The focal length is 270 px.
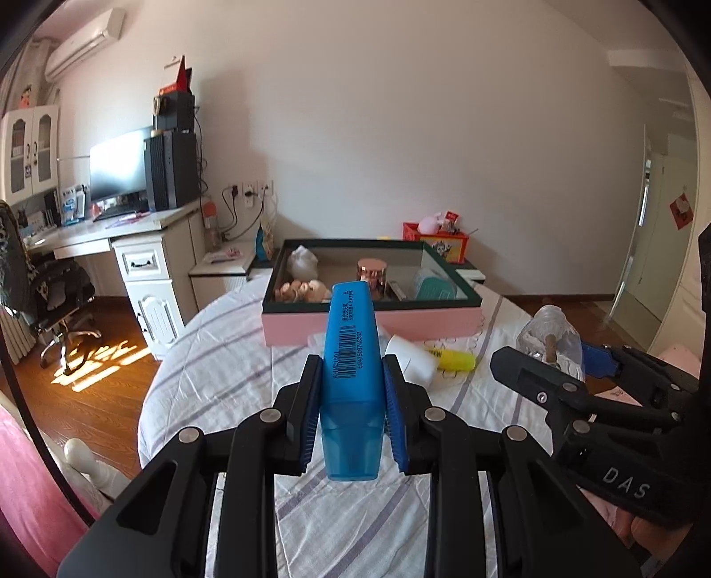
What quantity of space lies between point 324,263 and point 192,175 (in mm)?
1079

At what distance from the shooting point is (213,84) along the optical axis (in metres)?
1.005

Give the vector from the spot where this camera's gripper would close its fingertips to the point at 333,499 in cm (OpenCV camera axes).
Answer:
(-1.1, 11.6, 2.7)

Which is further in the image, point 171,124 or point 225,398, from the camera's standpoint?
point 171,124

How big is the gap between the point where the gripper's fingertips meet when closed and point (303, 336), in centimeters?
19.2

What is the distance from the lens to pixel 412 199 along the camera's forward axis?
1.429m

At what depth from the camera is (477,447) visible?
0.214 feet

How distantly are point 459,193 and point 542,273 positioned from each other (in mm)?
1018

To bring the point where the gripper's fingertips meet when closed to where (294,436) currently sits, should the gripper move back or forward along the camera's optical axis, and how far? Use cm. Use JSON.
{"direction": "back", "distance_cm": 6.0}

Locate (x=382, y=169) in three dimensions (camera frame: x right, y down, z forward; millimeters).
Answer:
(180, -649, 1341)

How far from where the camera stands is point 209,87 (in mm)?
1010

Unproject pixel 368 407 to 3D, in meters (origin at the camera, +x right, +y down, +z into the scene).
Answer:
(0.007, 0.044, 0.098)

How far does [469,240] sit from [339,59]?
130.7cm

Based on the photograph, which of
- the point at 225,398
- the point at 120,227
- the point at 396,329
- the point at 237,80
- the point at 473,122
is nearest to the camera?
the point at 225,398

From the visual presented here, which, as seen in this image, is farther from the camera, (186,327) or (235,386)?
(186,327)

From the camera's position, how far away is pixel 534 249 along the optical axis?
64.63 inches

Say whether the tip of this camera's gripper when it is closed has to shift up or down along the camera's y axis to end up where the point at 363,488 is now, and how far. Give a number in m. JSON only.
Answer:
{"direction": "down", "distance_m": 0.112}

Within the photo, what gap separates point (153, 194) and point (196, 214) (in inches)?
10.01

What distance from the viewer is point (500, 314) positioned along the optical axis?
38.9cm

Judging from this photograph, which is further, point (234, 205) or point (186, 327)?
point (234, 205)

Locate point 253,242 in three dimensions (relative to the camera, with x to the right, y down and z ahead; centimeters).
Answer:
(-51.0, -26.5, 138.4)

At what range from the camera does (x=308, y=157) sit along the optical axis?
1275mm

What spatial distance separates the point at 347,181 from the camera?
135.5 cm

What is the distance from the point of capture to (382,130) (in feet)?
4.074

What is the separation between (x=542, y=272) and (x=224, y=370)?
222.3 cm

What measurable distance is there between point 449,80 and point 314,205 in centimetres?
107.5

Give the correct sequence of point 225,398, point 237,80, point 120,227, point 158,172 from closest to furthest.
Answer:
point 225,398, point 120,227, point 158,172, point 237,80
